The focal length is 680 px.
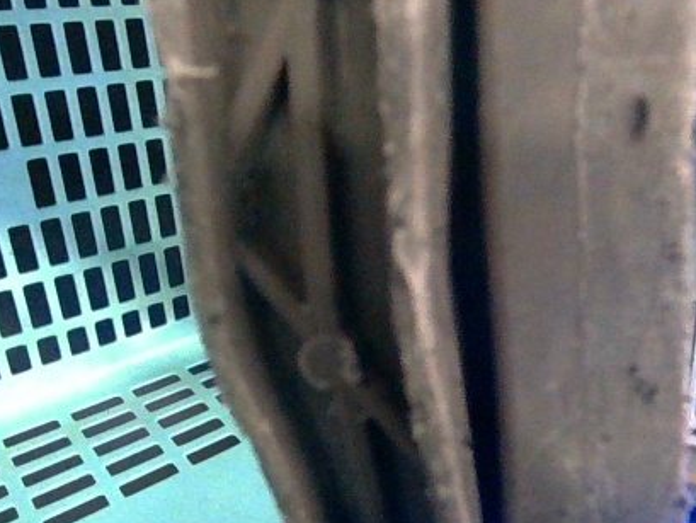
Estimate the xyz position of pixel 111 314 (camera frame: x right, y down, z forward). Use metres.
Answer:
(-0.112, 0.025, 0.325)

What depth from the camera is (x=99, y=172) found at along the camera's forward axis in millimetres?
306

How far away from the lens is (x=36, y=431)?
0.299m

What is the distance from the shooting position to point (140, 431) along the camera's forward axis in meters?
0.292

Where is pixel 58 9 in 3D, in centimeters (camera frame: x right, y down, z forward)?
(-11.5, -10.0, 27.8)

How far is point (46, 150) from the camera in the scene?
0.950ft

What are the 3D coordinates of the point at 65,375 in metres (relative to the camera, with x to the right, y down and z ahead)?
(-0.131, 0.053, 0.316)

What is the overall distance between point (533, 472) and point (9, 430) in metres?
0.308

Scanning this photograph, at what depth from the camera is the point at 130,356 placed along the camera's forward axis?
33.4 cm

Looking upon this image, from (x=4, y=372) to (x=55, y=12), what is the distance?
153mm

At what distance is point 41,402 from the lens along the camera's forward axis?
0.311 meters

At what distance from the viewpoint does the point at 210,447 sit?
0.911 feet

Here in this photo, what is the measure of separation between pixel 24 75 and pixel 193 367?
14.6 cm

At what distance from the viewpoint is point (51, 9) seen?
0.905ft

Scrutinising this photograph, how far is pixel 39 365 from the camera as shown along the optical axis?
309mm
